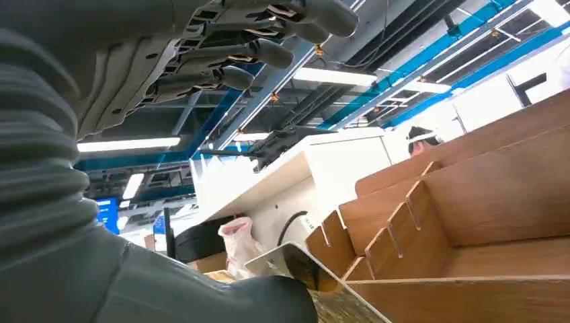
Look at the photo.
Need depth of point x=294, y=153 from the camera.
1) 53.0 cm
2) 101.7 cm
1
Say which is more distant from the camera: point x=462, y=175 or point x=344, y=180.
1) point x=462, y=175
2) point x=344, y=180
2
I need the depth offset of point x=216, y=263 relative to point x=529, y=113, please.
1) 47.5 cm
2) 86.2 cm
2
